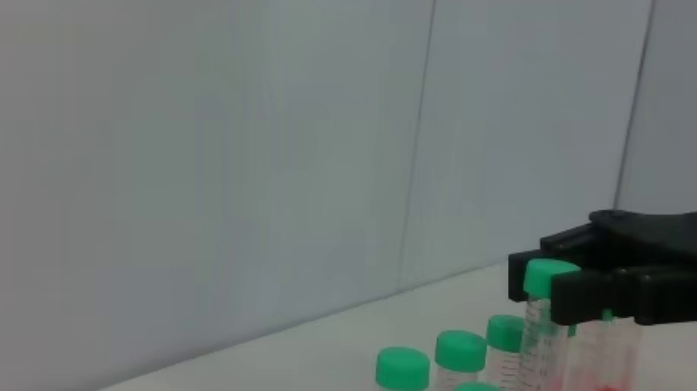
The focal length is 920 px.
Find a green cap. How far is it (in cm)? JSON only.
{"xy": [402, 367], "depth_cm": 35.8}
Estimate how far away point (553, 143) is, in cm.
88.7
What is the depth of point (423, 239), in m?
0.778
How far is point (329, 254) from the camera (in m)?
0.697
